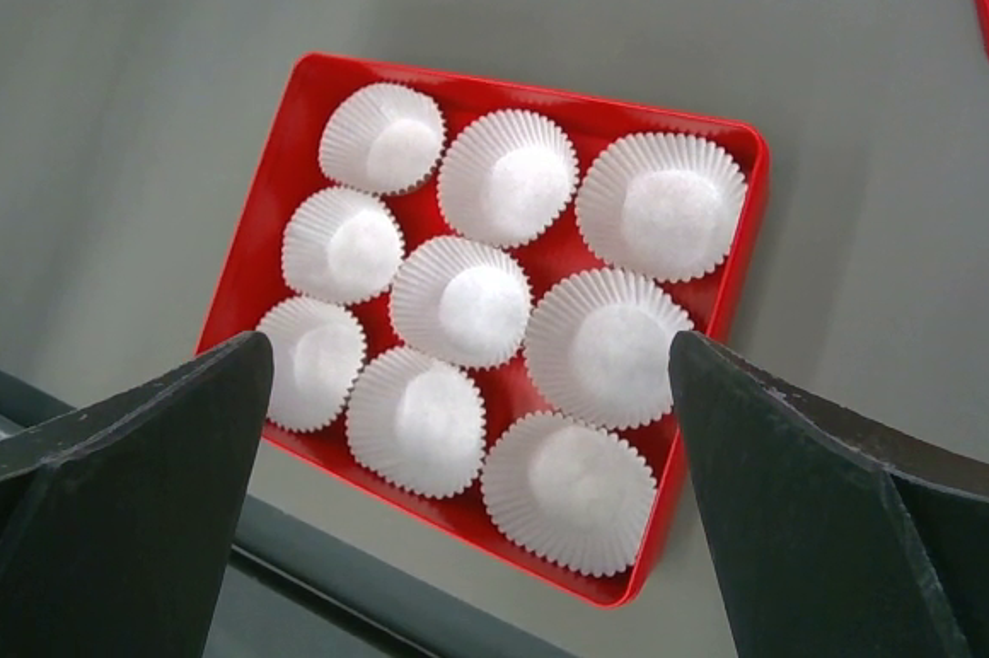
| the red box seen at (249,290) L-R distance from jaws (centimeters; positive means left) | +12.7 |
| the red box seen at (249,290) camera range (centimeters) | 37.2 |
